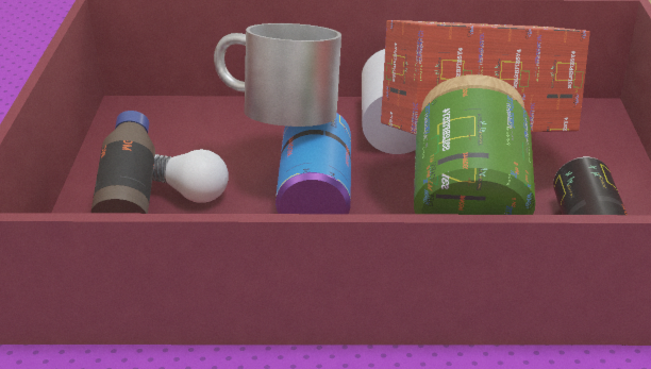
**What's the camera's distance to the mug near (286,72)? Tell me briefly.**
Looks like 79.6 centimeters.

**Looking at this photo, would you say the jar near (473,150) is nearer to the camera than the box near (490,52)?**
yes

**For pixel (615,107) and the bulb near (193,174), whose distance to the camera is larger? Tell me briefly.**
It's pixel (615,107).

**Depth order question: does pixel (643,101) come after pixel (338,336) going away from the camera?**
yes

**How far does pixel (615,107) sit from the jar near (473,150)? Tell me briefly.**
I'd say 42.3 centimeters.

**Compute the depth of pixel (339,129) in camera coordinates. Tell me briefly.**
Somewhere near 86.4 centimeters.

